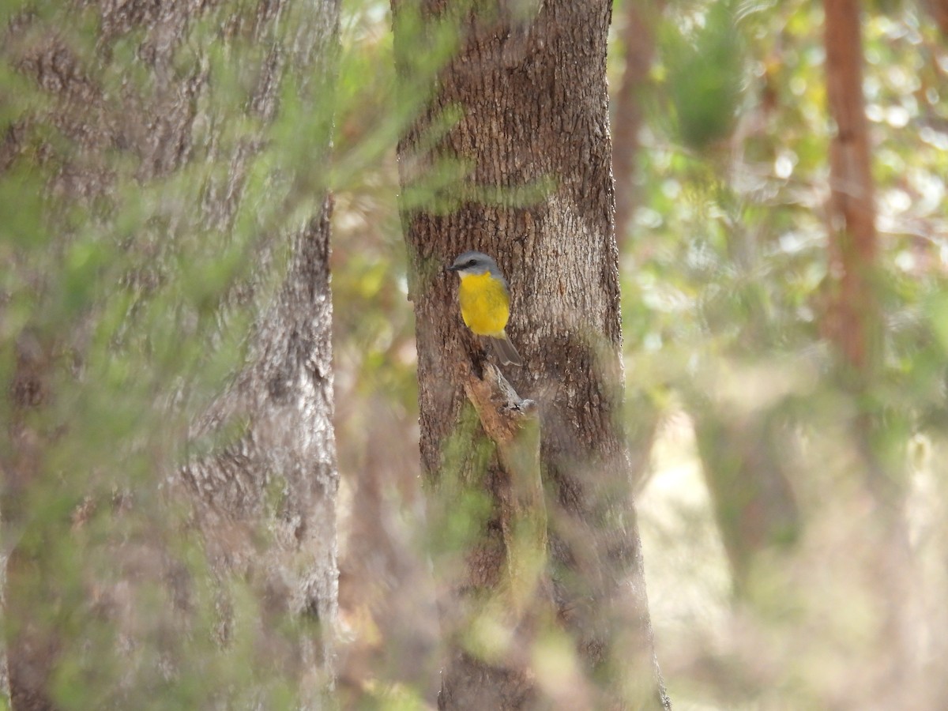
How long is the branch at (x=521, y=477) in reality? -> About 0.7 feet
Does the branch at (x=521, y=477) surpass 0.2 feet in width? (yes/no) -> No
Tell me how far into the scene the branch at (x=521, y=477) sits, measured from the camera. -> About 4.2 feet
